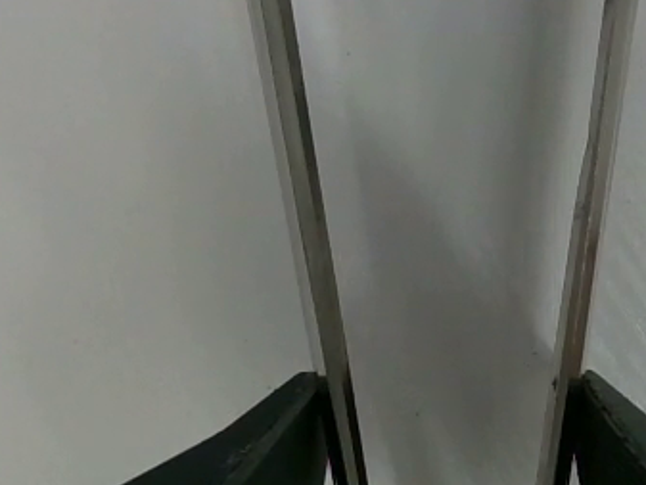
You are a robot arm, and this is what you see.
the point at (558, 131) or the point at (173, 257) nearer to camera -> the point at (558, 131)
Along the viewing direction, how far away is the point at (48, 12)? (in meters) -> 0.169m
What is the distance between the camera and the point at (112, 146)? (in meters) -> 0.168m
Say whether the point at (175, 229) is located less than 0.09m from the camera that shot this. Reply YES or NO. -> NO
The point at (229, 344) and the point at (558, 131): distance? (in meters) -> 0.082m
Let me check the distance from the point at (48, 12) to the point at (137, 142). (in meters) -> 0.032m
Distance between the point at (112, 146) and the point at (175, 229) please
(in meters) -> 0.022m
